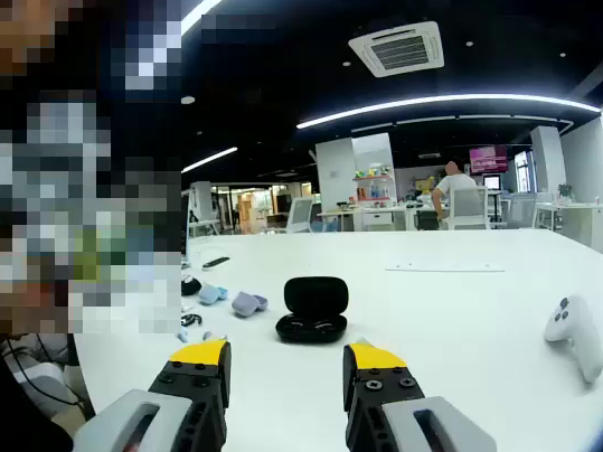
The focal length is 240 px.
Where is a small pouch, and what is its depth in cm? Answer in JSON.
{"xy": [248, 304], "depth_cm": 36.3}
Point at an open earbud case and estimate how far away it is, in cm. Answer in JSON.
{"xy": [313, 308], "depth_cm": 32.0}
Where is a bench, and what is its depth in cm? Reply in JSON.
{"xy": [468, 319], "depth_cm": 24.3}
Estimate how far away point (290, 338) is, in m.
0.281
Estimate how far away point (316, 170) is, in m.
5.370
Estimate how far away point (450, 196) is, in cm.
197.3
